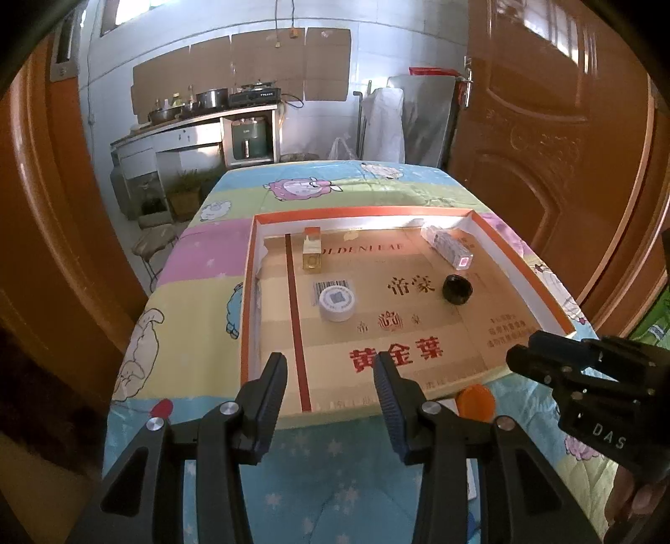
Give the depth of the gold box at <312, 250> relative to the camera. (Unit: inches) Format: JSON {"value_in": 9.6}
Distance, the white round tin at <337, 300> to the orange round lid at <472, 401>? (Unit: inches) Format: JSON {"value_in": 5.2}
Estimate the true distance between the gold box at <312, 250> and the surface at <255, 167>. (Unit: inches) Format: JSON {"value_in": 16.2}
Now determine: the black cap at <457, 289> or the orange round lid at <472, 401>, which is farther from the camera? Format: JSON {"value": "black cap"}
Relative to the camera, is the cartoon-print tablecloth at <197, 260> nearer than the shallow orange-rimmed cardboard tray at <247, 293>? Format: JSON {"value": false}
